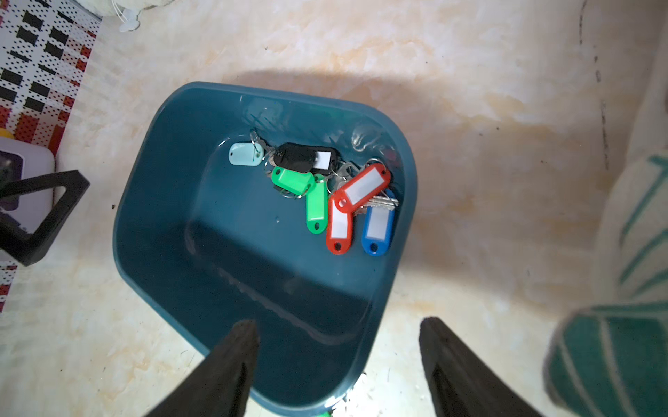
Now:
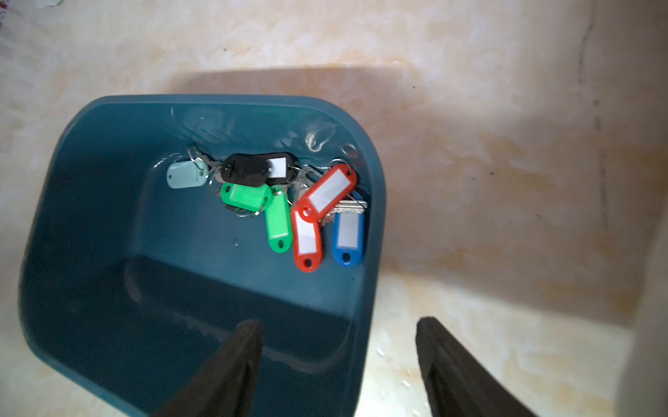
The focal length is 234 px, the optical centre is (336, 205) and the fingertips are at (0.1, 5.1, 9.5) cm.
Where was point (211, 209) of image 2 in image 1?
[260, 187]
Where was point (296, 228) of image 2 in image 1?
[332, 214]
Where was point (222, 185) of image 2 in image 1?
[274, 167]
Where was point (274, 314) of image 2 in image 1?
[302, 287]
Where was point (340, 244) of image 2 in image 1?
[369, 235]
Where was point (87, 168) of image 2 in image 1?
[170, 139]
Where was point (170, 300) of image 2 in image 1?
[217, 258]
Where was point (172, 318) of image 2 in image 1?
[217, 273]
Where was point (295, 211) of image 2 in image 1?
[332, 200]
